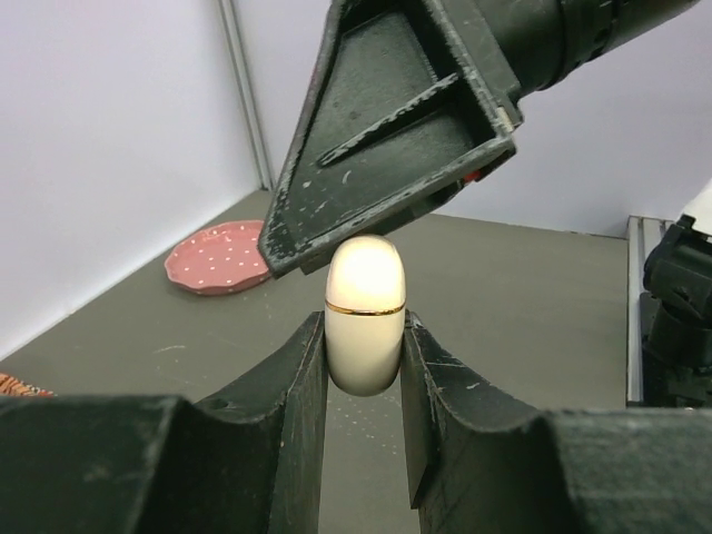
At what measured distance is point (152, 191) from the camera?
748 mm

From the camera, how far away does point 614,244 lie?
25.32 inches

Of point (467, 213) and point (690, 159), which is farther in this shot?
point (467, 213)

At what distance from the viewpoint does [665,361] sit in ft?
1.428

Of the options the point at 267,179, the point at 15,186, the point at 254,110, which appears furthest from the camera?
the point at 267,179

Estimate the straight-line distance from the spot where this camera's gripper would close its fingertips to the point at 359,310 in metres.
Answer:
0.037

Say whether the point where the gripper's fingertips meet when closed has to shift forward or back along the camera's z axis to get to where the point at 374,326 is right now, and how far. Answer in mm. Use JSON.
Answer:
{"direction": "back", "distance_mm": 36}

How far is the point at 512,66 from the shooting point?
16.1 cm

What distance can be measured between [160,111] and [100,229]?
0.223 m

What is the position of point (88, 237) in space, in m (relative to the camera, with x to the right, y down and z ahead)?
(-0.419, -0.046, 0.660)

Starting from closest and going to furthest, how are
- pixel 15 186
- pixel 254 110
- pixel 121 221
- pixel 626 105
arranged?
pixel 15 186, pixel 626 105, pixel 121 221, pixel 254 110

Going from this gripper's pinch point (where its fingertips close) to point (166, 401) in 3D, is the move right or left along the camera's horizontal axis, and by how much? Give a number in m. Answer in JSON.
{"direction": "left", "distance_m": 0.018}

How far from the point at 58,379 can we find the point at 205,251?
28.1 centimetres

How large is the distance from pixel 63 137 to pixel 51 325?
0.269m

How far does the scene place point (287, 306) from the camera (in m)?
0.594

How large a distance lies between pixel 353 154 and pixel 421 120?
0.90 inches

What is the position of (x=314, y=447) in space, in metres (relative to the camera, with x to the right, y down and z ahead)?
(-0.011, 0.041, 0.098)

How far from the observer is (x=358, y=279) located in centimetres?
11.5

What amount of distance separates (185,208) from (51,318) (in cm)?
29.2

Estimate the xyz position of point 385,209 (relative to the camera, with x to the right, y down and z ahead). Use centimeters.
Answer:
(0.7, -1.7, 12.7)

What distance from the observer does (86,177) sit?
642mm

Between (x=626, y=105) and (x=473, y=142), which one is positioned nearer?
(x=473, y=142)

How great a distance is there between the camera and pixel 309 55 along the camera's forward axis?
0.783 meters

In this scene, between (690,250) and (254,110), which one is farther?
(254,110)

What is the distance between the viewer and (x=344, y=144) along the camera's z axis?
130mm

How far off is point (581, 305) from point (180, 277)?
56.1 centimetres

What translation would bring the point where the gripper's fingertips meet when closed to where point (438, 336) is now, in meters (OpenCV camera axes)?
(0.091, 0.063, 0.369)
